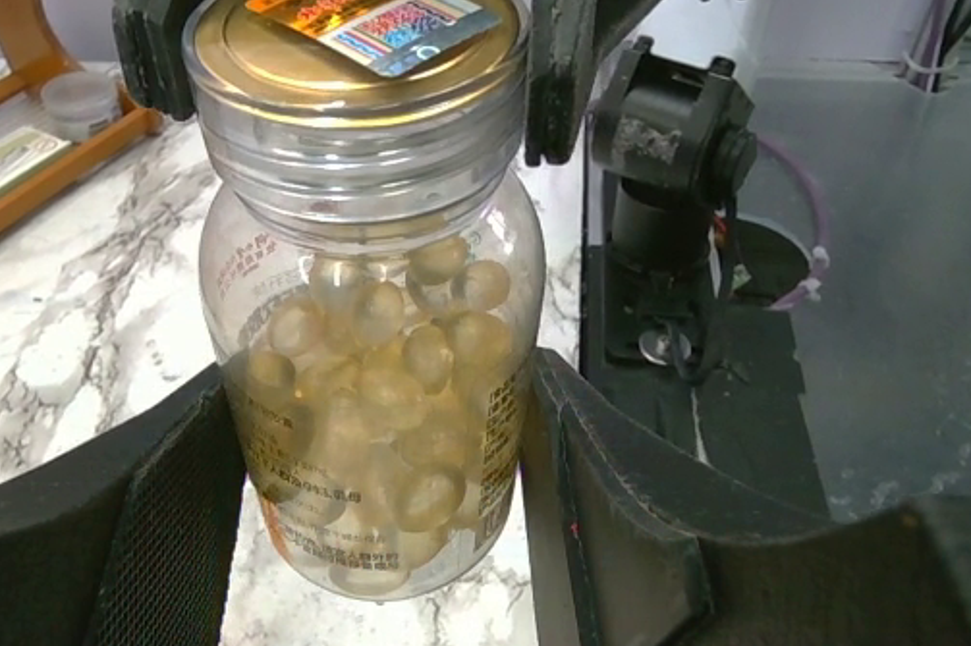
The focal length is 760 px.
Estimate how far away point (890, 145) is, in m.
0.603
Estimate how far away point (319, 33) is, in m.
0.083
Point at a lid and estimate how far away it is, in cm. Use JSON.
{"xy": [248, 58], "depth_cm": 7.9}
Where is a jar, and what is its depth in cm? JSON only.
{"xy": [371, 253], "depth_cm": 9.1}
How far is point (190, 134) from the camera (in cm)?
67.1
